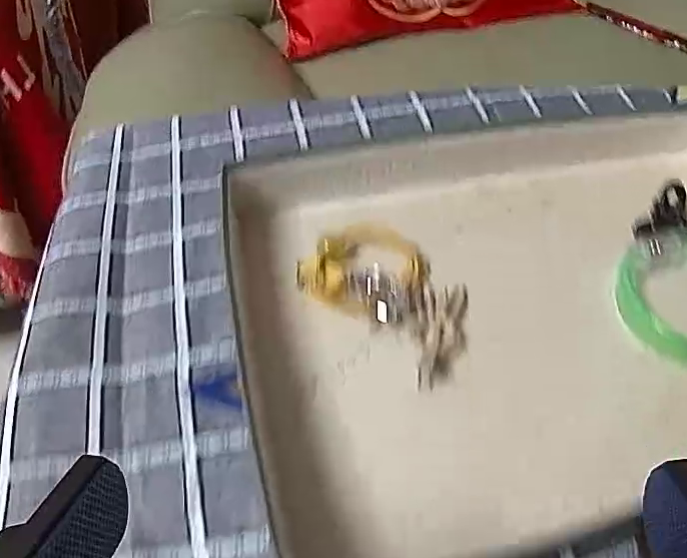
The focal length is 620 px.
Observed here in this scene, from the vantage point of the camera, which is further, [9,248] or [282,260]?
[9,248]

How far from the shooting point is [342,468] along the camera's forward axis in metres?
0.209

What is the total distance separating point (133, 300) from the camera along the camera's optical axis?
28.2cm

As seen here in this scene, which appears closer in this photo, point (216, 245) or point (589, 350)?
point (589, 350)

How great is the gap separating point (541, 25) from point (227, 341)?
65.7 cm

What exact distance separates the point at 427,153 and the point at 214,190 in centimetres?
12.1

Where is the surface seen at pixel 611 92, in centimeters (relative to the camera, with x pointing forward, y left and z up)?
(41.2, -19.6, 13.9)

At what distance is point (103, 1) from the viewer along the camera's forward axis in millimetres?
1084

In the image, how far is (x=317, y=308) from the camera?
0.866ft

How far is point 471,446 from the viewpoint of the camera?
0.212 metres

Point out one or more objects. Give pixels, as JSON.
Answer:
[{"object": "yellow cord", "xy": [366, 275]}]

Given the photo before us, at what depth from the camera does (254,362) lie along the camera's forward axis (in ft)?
0.745

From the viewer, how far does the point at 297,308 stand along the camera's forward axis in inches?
10.43

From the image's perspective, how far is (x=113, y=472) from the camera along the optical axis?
0.106 meters

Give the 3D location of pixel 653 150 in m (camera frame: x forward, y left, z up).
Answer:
(0.340, -0.189, 0.079)

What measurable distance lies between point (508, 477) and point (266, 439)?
8.4 cm

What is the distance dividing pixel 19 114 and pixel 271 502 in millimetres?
664

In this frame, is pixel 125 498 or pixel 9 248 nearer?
pixel 125 498
